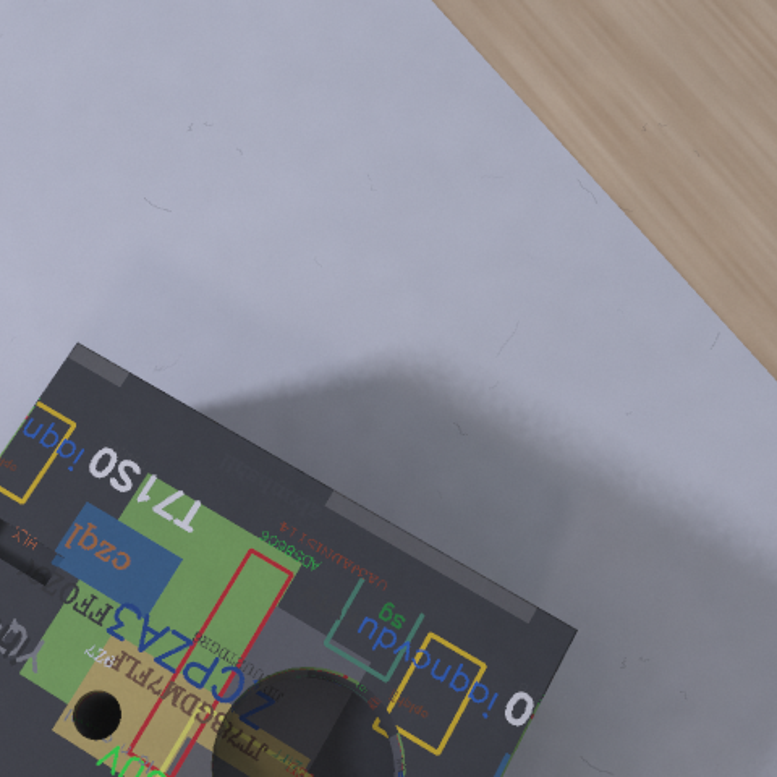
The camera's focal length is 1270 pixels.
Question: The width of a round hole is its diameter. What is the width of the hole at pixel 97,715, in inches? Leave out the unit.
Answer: 0.4

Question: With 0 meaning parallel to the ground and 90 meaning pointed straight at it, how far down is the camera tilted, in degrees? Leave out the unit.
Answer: 71

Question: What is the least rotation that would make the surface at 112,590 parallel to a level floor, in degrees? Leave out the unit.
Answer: 0

